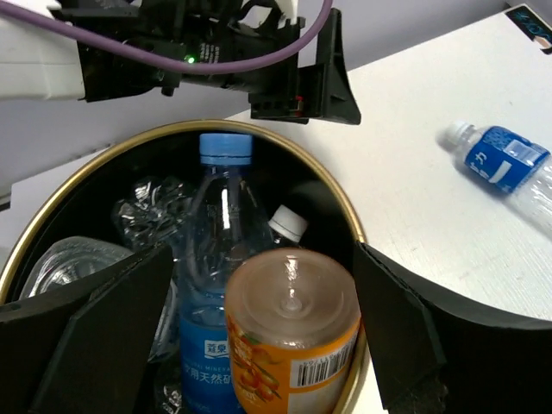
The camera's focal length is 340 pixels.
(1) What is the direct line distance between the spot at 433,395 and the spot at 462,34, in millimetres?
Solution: Around 653 millimetres, point to point.
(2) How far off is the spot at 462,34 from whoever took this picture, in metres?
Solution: Approximately 0.559 metres.
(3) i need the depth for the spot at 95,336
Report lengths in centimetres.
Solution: Approximately 8.8 centimetres.
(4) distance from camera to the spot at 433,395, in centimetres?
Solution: Depth: 7.4 centimetres.
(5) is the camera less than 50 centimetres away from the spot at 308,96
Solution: yes
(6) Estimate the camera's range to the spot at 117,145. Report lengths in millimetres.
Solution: Maybe 230 millimetres.
